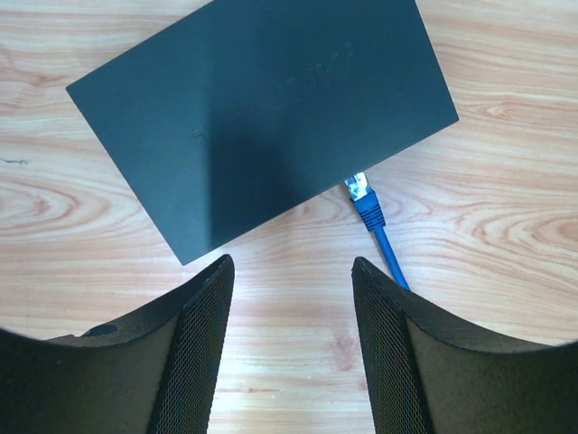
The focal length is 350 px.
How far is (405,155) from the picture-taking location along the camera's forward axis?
0.655 feet

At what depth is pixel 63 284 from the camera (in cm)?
20.7

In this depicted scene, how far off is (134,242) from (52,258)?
0.048m

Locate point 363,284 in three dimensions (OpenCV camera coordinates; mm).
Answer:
(25, 24, 129)

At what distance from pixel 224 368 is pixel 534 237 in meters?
0.214

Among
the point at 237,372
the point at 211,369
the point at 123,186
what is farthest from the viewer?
the point at 237,372

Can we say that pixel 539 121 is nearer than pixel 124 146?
No

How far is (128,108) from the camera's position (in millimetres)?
160

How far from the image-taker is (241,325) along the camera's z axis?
0.728ft

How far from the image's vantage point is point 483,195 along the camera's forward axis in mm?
209

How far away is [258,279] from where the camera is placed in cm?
21.5

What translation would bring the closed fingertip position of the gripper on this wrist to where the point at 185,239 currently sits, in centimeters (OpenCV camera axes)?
(-5.4, -1.1, 2.9)

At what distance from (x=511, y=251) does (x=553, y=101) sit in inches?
3.55

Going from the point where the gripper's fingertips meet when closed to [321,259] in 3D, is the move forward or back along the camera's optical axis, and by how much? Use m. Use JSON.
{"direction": "forward", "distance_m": 0.065}

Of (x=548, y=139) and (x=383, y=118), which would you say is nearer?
(x=383, y=118)

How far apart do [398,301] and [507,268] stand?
164 millimetres

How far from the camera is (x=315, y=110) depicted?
0.541 ft

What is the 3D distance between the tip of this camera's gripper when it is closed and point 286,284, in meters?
0.070

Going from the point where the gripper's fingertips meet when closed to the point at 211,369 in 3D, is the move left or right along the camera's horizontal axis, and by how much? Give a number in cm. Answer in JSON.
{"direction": "left", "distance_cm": 2.6}

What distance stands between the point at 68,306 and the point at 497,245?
10.47 inches

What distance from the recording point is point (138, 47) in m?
0.154

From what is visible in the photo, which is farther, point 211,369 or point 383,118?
point 383,118

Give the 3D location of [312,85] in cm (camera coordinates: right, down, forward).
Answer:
(0.8, -6.2, 16.2)

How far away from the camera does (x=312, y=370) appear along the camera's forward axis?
0.234 meters

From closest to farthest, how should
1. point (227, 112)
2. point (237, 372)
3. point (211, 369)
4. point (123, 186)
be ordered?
point (211, 369), point (227, 112), point (123, 186), point (237, 372)

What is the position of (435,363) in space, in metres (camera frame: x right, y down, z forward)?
(0.026, 0.027, 0.066)

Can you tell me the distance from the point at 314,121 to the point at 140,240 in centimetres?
12.1
